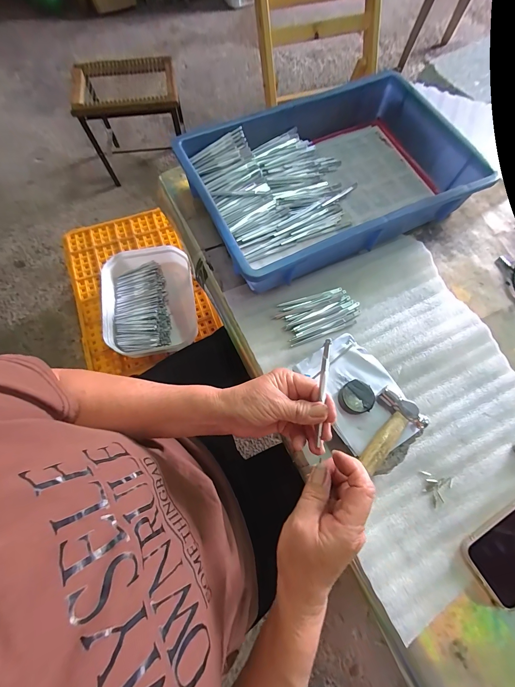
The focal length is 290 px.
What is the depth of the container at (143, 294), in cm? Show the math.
Edge pixels: (149, 247), (149, 355)
Physical size ≈ 27.2 cm
Apparent size = 355 - 247 = 108 px
Distance from the camera = focal length · physical size / apparent size = 290 · 27.2 / 108 = 73.0 cm
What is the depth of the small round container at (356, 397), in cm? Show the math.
Edge pixels: (337, 398), (375, 398)
Physical size ≈ 4.7 cm
Apparent size = 375 - 337 = 38 px
Distance from the camera = focal length · physical size / apparent size = 290 · 4.7 / 38 = 35.9 cm
